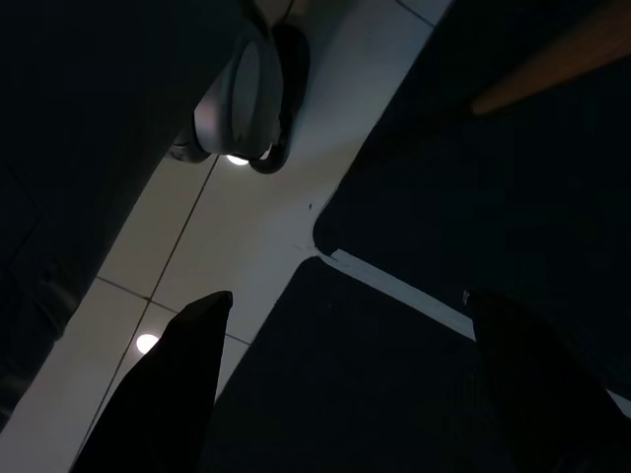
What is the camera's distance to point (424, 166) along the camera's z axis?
1.981 feet

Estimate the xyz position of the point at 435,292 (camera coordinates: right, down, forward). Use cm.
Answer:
(20.2, 10.9, 67.5)

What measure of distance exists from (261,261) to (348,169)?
0.672ft

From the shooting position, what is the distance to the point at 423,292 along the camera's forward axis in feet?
2.214

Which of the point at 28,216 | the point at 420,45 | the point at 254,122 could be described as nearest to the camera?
the point at 28,216

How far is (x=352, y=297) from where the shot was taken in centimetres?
68.1

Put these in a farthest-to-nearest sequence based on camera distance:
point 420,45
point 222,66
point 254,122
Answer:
point 420,45 → point 254,122 → point 222,66

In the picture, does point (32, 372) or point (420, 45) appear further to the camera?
point (420, 45)

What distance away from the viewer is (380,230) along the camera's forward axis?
637 millimetres

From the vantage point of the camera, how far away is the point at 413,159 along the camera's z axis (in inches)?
23.61

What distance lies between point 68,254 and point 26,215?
1.9cm

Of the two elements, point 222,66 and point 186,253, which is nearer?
point 222,66

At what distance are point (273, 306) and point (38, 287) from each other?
1.946 feet

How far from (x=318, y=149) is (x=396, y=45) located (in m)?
0.176

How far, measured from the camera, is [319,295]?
67.9 centimetres

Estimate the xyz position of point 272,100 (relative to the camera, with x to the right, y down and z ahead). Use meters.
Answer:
(-0.035, -0.103, 0.320)

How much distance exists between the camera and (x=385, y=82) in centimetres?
56.0

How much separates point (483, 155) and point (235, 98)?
18.55 inches

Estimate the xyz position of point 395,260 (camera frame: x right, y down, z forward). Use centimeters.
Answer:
(13.1, 5.4, 65.4)

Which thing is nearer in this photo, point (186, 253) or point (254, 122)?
point (254, 122)

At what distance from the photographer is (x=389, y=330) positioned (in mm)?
704

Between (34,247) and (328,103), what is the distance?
50.8 centimetres

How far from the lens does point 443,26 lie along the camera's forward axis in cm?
53.8
